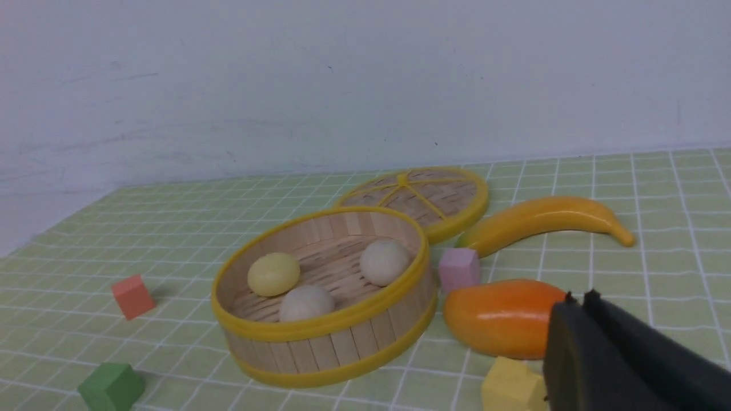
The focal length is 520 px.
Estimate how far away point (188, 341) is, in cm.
57.4
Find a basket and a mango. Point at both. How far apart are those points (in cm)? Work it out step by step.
Basket: pixel (320, 331), depth ≈ 43.9 cm
Mango: pixel (497, 316), depth ≈ 42.6 cm
Difference across the image ≈ 14.7 cm
Depth difference = 43.9 − 42.6 = 1.3 cm
Total distance = √(difference across the image² + depth difference²) = √(14.7² + 1.3²) = 14.8 cm
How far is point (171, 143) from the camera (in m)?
1.027
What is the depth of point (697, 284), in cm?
46.8
